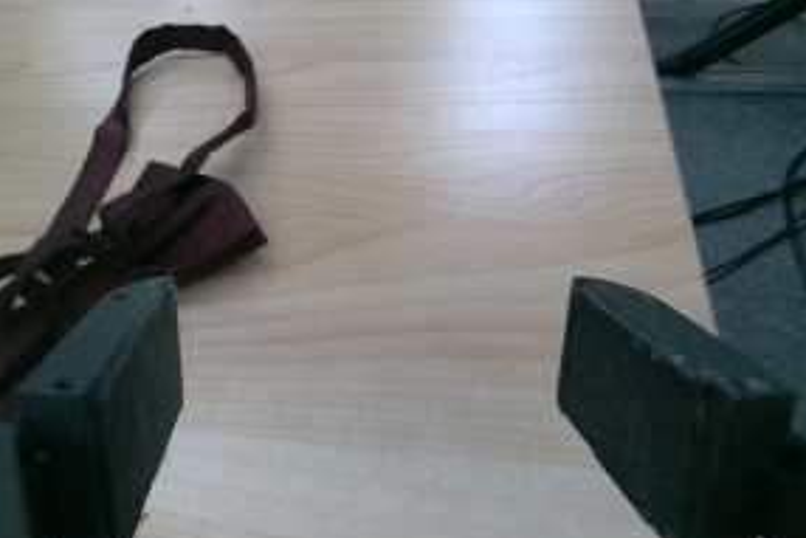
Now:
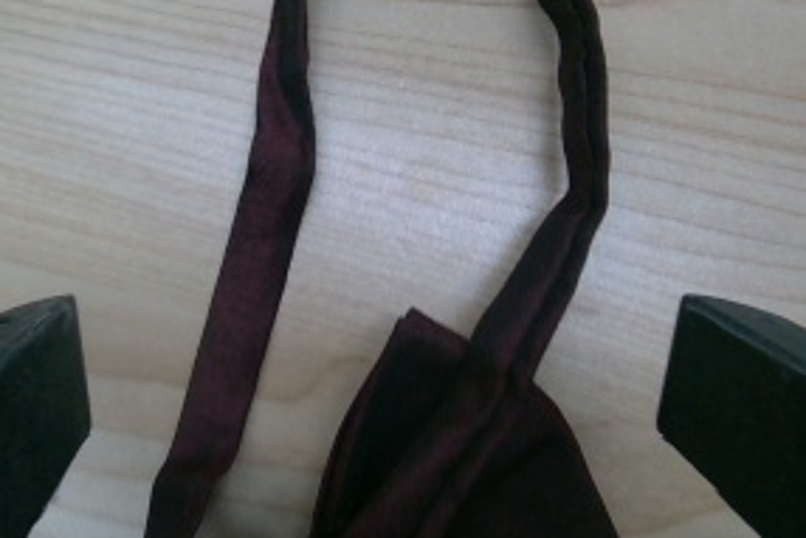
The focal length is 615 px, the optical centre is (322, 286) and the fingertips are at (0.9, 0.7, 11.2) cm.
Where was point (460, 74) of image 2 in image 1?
[204, 103]
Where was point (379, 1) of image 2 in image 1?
[171, 86]
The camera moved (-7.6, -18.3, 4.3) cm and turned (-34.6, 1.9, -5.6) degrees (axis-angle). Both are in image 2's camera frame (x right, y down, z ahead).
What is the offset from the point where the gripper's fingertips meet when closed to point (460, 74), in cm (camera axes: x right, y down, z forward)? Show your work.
Same point in image 1: (204, 103)
Lens distortion: small
With the camera's turn undone = (204, 103) rotated by (34.6, -1.9, 5.6) degrees = (166, -506)
Disparity in y = -506 - 74 = -580 px
Pixels from centre = -506 - 286 = -792 px
Depth = (focal length * move down - pixels from centre * move ahead) / disparity = (615 * (-18.3) - (-792) * 4.3) / (-580) = (-11254.5 - (-3405.6)) / (-580) = -7848.9 / (-580) = 13.5 cm
Right of the camera = (x - centre x) * depth / focal length = (460 - 322) * 13.5 / 615 = 3.0 cm
Down from the camera = (y - centre y) * depth / focal length = (74 - 286) * 13.5 / 615 = -4.7 cm
From the fingertips = (right, down, depth) - fingertips = (3.0, -4.7, 13.5) - (0.9, 0.7, 11.2) = (2.1, -5.4, 2.3) cm
Would closing now pinch that exact spot? no
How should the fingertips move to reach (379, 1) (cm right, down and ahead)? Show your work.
Same point in image 1: (171, 86)
Lens distortion: small
With the camera's turn undone = (171, 86) rotated by (34.6, -1.9, 5.6) degrees = (111, -556)
Disparity in y = -556 - 1 = -557 px
Pixels from centre = -556 - 286 = -842 px
Depth = (focal length * move down - pixels from centre * move ahead) / disparity = (615 * (-18.3) - (-842) * 4.3) / (-557) = (-11254.5 - (-3620.6)) / (-557) = -7633.9 / (-557) = 13.7 cm
Right of the camera = (x - centre x) * depth / focal length = (379 - 322) * 13.7 / 615 = 1.3 cm
Down from the camera = (y - centre y) * depth / focal length = (1 - 286) * 13.7 / 615 = -6.3 cm
From the fingertips = (right, down, depth) - fingertips = (1.3, -6.3, 13.7) - (0.9, 0.7, 11.2) = (0.4, -7.0, 2.5) cm
Would closing now pinch that exact spot? no
